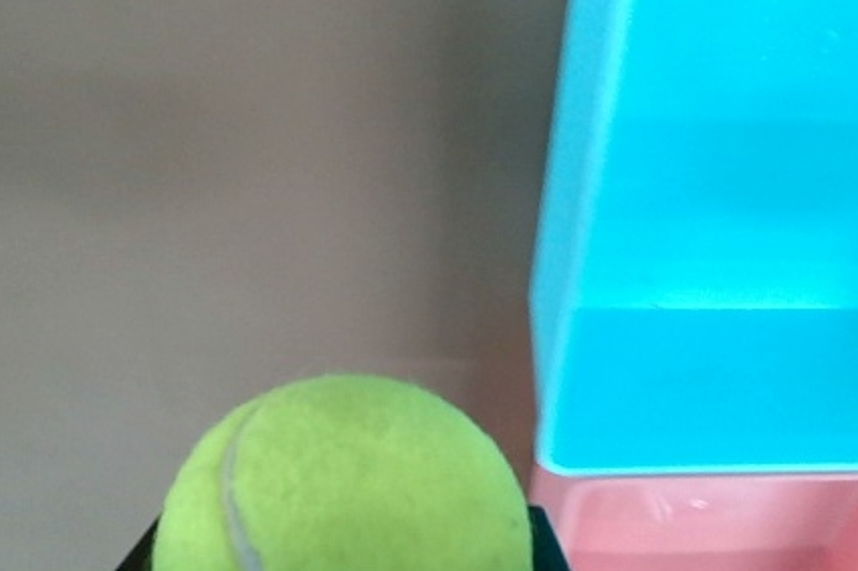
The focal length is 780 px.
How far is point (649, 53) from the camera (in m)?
0.34
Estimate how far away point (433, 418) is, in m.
0.13
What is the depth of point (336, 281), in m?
0.40
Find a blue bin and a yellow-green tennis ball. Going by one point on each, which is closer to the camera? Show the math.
Blue bin: pixel (796, 265), depth ≈ 40.5 cm
Yellow-green tennis ball: pixel (342, 555), depth ≈ 11.1 cm
Compare the depths: 11.1 < 40.5
Closer: yellow-green tennis ball
